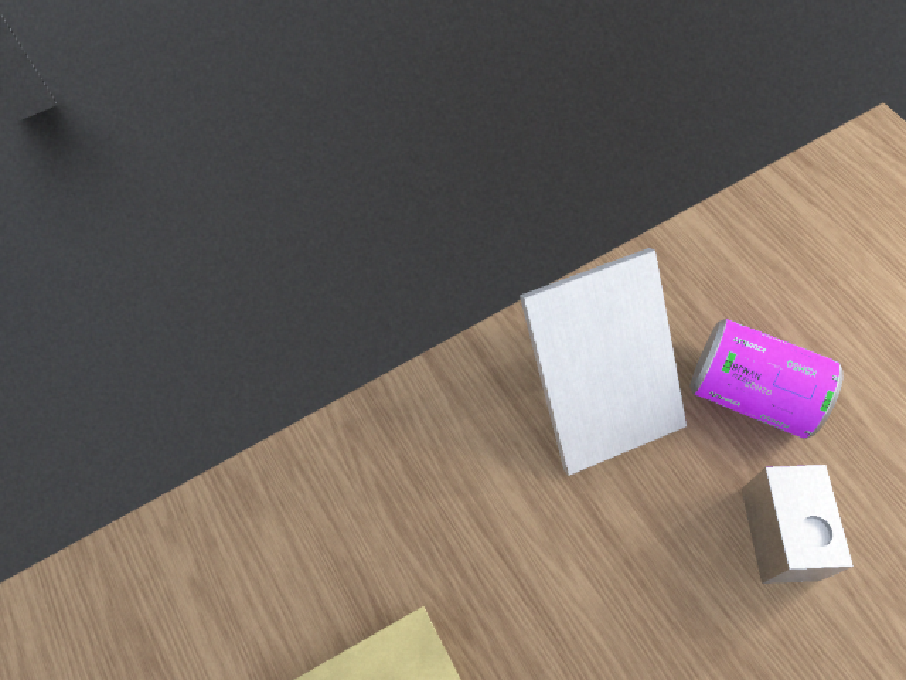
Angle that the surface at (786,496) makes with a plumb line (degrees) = 90
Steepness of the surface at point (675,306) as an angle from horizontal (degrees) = 0
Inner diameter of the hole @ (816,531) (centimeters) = 2.5
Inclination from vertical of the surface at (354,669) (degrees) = 90
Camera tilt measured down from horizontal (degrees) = 63
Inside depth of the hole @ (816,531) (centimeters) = 0.7
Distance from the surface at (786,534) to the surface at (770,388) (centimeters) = 12.4
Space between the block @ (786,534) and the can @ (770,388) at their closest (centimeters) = 3.4
